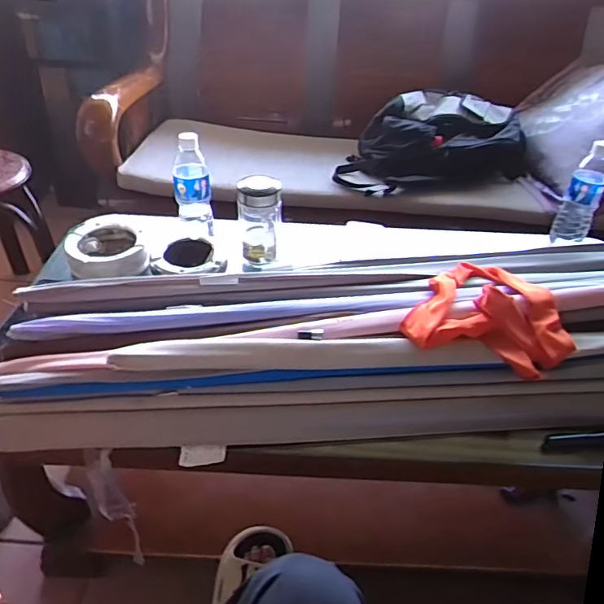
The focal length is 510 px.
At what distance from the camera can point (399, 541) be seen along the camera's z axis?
0.973 metres

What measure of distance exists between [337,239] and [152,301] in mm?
956

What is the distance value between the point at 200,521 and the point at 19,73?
1581 mm

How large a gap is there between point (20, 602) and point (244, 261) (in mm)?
732

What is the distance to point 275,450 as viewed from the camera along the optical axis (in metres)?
0.692

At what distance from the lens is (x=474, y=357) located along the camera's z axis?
0.709 meters

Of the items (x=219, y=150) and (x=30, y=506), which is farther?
(x=219, y=150)

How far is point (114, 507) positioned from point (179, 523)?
342 mm

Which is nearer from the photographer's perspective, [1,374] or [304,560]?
[304,560]

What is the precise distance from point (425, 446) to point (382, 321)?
0.177 m

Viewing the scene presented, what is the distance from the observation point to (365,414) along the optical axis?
0.711m

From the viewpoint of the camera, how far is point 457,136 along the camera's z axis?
4.842 feet

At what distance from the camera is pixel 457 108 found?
1.479 meters

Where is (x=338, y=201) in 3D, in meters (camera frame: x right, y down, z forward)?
(0.098, -0.273, 1.397)

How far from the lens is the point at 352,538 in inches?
38.97

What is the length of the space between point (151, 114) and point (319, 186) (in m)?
0.674

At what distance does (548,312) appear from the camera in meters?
0.737

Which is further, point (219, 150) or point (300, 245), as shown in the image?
point (300, 245)

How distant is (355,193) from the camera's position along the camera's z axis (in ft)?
4.502

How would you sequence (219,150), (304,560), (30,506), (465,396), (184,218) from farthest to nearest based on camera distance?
(219,150), (184,218), (30,506), (465,396), (304,560)

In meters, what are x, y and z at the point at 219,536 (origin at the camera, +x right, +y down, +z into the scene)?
(-0.161, 0.457, 1.004)

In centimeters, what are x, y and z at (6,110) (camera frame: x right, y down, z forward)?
(-99.0, -64.3, 172.5)

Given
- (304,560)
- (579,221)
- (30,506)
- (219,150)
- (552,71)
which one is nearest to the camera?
(304,560)
